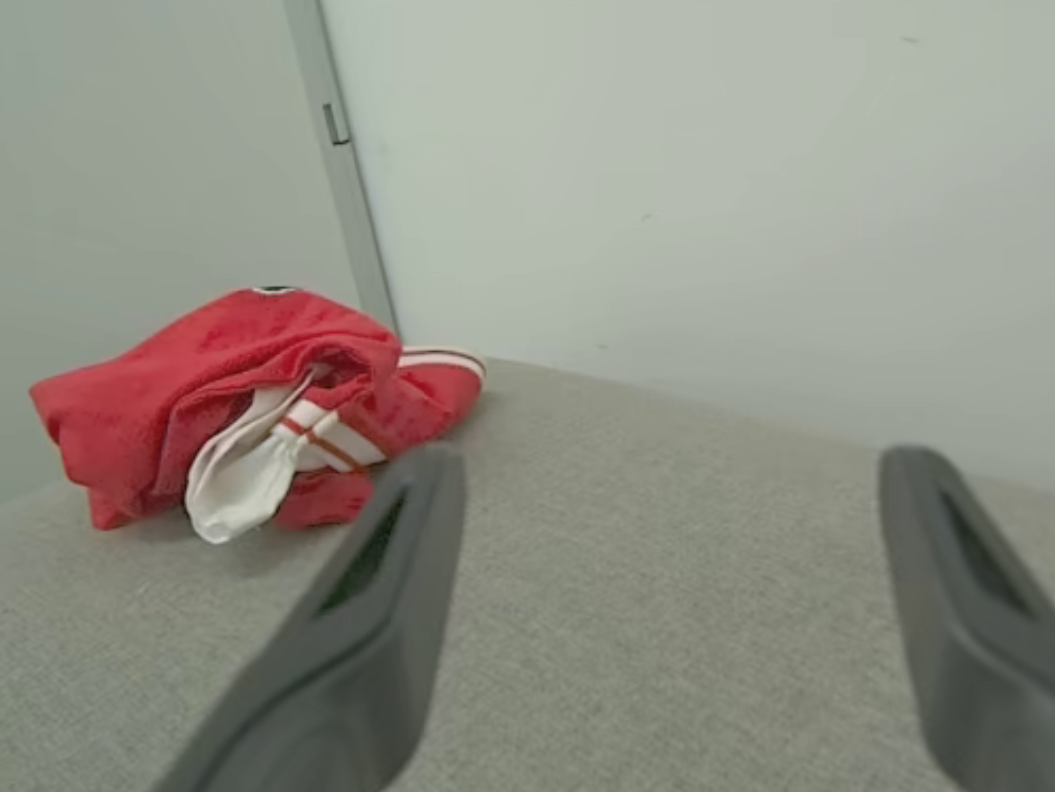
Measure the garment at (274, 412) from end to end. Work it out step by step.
True size ≈ 14.6 cm
Edges: (90, 500), (405, 350)
Apparent size = √((405 − 90)² + (500 − 350)²) = 349 px
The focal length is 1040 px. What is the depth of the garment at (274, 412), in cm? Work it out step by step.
Depth = focal length × true size ÷ apparent size = 1040 × 14.6 ÷ 349 = 43.5 cm
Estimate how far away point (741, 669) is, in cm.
32.1
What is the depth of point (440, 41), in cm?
80.2
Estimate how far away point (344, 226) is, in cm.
94.0
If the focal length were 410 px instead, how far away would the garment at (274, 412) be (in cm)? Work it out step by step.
Depth = focal length × true size ÷ apparent size = 410 × 14.6 ÷ 349 = 17.2 cm
